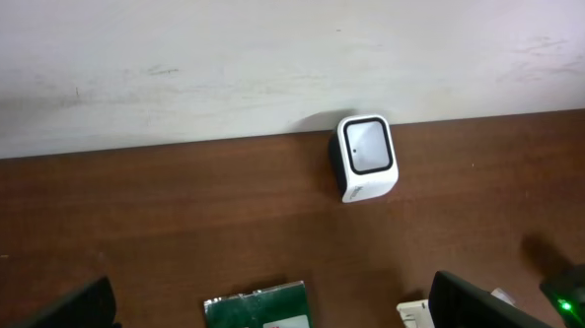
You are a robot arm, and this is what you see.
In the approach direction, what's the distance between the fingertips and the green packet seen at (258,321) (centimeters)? 23.6 centimeters.
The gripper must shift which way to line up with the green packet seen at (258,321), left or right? Left.
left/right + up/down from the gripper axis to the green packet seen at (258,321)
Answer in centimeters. Left: 2.2 centimeters / down: 29.6 centimeters.
